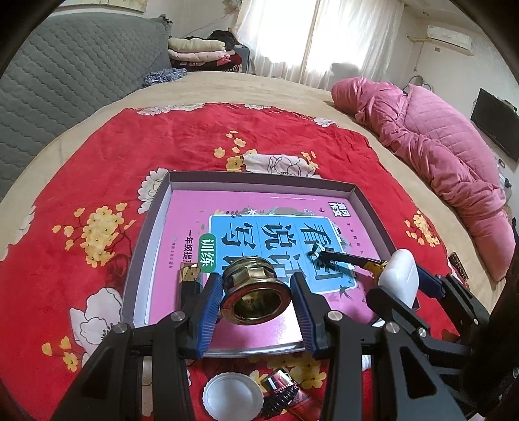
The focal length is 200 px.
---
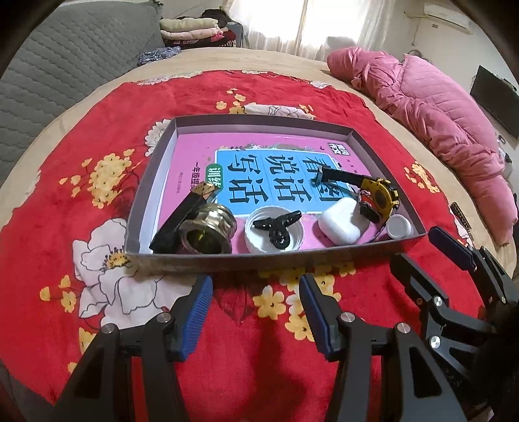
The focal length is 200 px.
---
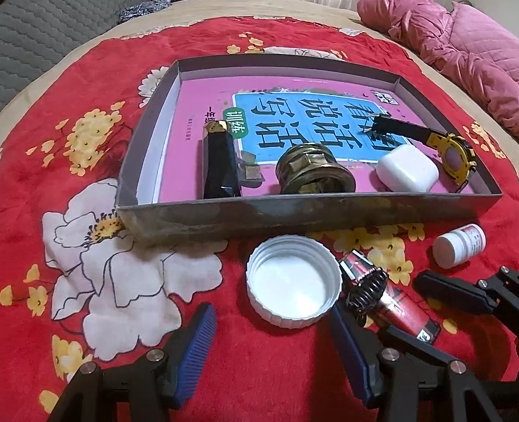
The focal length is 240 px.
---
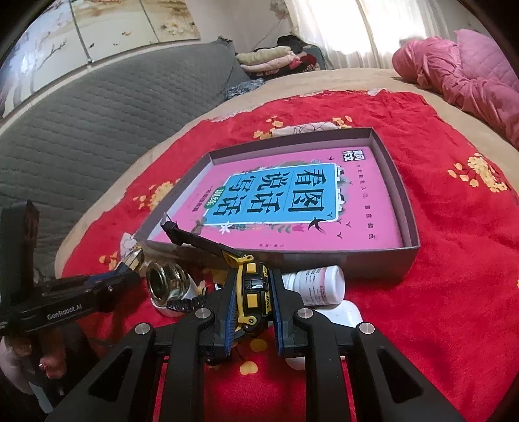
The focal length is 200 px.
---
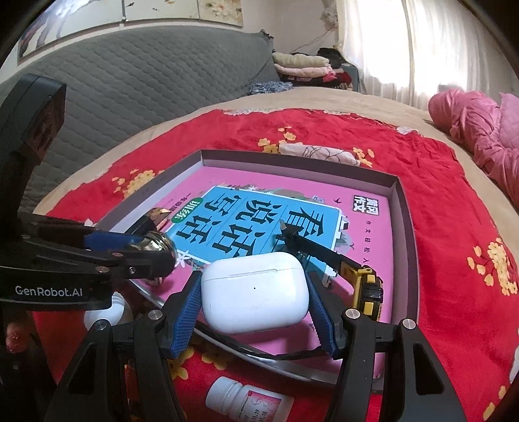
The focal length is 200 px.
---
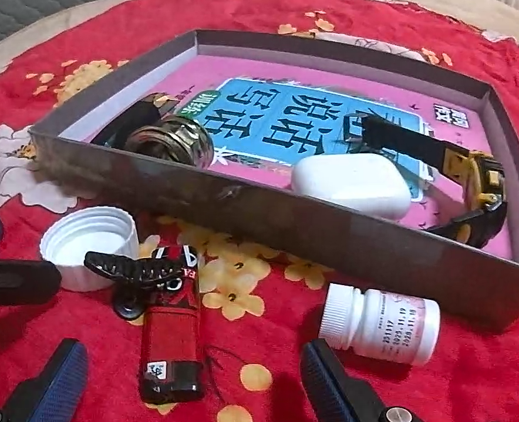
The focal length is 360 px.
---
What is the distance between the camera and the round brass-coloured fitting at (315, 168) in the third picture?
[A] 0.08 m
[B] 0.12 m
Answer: [B]
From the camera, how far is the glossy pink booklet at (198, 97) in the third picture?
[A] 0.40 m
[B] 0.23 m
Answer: [B]
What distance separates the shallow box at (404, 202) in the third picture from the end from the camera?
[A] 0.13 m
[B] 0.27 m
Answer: [A]
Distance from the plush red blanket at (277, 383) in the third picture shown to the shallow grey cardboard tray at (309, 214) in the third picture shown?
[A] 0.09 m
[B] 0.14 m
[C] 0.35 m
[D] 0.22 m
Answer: [A]
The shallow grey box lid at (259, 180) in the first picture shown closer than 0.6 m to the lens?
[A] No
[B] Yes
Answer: [B]
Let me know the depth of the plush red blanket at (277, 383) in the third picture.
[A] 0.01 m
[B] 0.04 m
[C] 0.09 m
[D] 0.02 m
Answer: [C]
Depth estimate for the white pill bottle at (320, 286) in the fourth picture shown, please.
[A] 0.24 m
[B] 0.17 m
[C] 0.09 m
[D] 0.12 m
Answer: [D]
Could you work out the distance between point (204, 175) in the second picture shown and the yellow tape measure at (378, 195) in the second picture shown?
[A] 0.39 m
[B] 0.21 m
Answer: [B]
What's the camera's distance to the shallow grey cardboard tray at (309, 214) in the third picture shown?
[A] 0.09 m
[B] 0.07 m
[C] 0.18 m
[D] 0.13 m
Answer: [D]
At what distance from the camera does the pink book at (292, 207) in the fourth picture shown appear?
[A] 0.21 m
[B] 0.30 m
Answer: [A]
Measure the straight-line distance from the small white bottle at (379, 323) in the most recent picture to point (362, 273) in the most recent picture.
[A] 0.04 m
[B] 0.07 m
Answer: [A]
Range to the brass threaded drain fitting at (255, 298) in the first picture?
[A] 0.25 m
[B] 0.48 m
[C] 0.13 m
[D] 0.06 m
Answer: [C]
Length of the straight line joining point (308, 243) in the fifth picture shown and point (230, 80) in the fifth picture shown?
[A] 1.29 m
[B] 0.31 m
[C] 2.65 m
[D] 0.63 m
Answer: [A]
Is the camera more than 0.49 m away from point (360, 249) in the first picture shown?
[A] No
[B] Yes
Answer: [A]
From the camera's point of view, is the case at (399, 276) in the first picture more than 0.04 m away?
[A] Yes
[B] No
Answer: [A]
